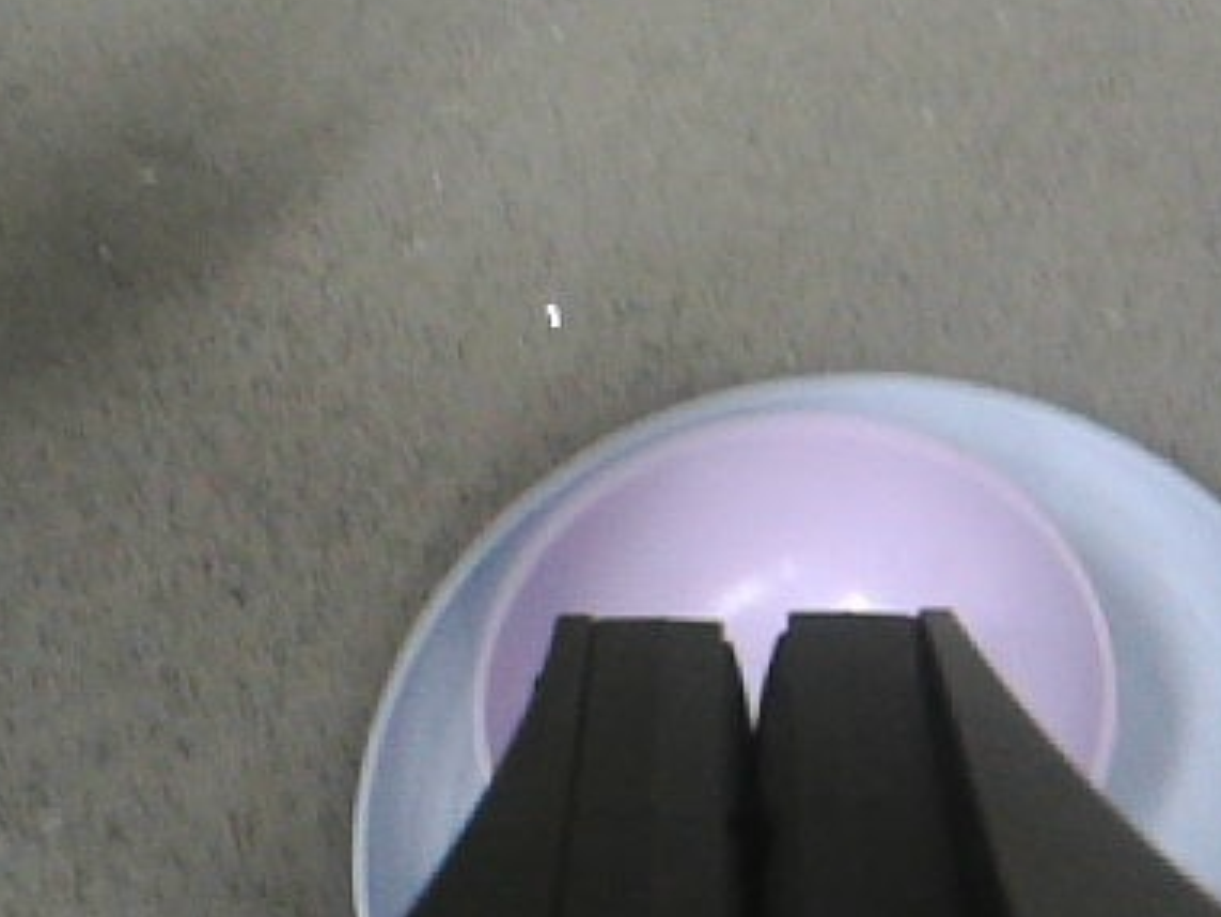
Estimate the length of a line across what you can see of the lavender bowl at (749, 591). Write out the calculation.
Real size ≈ 13.0 cm
Edge pixels: (500, 586), (1093, 599)
Size in pixels = √((1093 - 500)² + (599 - 586)²) = 593 px
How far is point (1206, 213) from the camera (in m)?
0.500
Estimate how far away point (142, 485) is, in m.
0.457
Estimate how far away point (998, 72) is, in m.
0.555
